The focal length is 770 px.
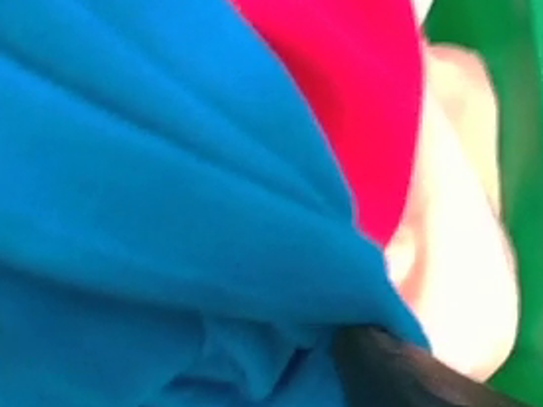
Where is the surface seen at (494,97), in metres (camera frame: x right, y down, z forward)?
(0.070, -0.033, 0.259)

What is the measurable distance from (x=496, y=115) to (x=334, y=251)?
0.486 feet

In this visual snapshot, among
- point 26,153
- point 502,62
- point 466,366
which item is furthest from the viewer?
point 502,62

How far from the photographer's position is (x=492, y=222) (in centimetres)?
23.7

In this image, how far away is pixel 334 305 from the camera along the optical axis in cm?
13.5

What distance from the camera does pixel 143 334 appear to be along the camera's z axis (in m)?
0.14

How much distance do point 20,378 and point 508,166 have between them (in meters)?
0.18

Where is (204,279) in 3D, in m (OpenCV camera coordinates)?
(-0.011, 0.013, 0.128)

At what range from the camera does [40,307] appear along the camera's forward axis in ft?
0.43

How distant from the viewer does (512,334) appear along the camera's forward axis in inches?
9.73

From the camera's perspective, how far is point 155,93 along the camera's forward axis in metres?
0.12

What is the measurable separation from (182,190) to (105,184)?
0.01m

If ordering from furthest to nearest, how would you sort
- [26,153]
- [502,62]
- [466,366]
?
[502,62]
[466,366]
[26,153]

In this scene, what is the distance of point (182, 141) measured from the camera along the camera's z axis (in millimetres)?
127

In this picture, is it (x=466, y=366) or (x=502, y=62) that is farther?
(x=502, y=62)

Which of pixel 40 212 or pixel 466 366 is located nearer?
pixel 40 212

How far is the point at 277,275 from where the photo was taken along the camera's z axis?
0.425 feet

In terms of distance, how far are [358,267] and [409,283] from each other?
3.75 inches

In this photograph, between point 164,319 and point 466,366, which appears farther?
point 466,366

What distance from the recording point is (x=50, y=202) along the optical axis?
0.396ft

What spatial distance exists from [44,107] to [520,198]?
18.3cm

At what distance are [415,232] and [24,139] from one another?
13.2 cm

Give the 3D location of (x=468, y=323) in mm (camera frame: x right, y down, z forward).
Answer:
(58, 36, 236)
